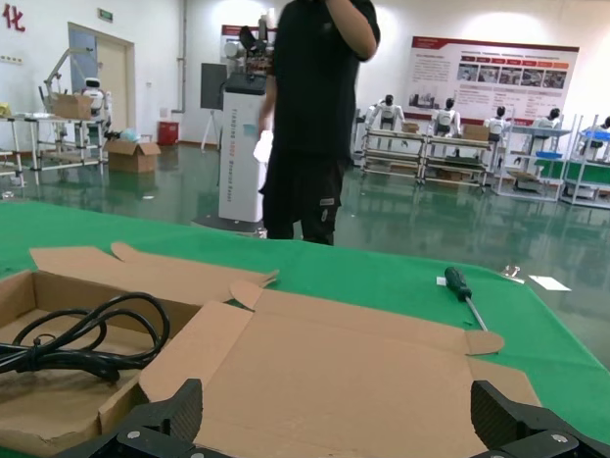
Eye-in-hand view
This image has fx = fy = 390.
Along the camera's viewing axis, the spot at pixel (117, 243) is 68.8 centimeters out.
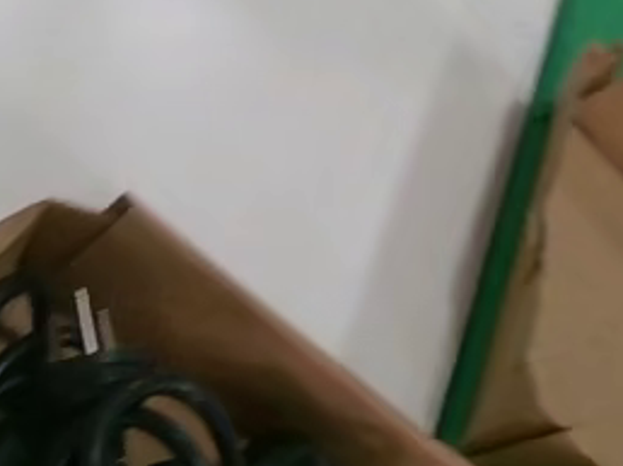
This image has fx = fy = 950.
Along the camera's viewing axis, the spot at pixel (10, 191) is 32.2 centimeters out.
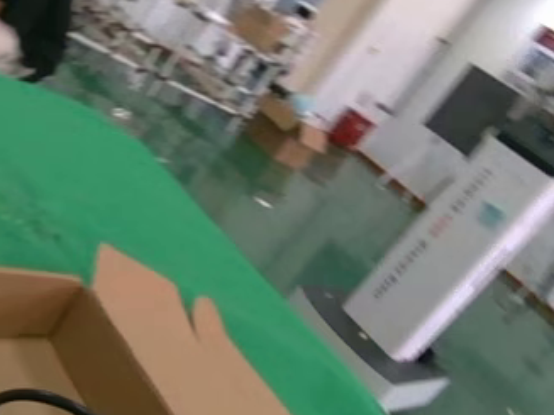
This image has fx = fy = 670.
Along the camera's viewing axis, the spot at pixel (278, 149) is 557.9 centimeters out.
